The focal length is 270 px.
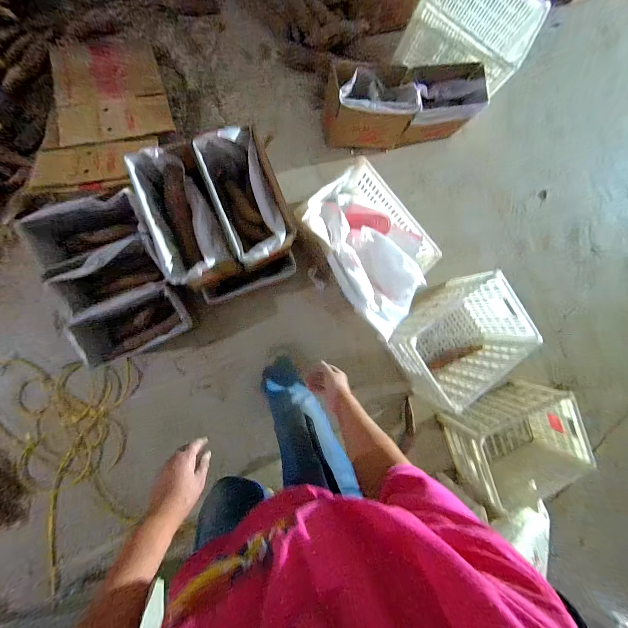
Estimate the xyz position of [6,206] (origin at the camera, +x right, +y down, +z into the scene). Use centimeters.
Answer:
(-117.3, -41.2, 101.4)

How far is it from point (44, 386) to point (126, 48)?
1.458 m

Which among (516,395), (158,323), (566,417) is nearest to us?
(158,323)

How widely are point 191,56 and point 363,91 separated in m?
0.806

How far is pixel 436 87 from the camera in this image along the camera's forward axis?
1139 mm

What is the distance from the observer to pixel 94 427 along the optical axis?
41.98 inches

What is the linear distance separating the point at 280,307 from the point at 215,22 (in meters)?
1.341

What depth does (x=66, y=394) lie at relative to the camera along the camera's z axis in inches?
40.77

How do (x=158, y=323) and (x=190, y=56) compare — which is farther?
(x=190, y=56)

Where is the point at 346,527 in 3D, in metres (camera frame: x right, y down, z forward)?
(0.032, 0.206, 0.256)

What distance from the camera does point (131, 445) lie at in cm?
111.9

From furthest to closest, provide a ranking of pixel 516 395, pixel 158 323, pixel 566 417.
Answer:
1. pixel 516 395
2. pixel 566 417
3. pixel 158 323

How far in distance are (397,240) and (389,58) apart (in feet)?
3.042

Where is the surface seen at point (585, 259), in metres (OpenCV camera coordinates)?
(1.495, -0.302, 1.465)

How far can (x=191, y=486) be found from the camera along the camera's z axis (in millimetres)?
438

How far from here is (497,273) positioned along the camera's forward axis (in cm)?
105.3

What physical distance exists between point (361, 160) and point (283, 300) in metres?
0.657

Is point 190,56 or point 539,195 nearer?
point 190,56

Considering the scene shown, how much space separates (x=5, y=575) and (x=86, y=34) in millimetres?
2199

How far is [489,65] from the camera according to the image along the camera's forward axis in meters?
1.114

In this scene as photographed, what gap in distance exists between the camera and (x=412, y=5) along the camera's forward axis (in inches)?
45.98

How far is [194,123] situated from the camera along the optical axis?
112.5 centimetres

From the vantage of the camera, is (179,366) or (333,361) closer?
(179,366)
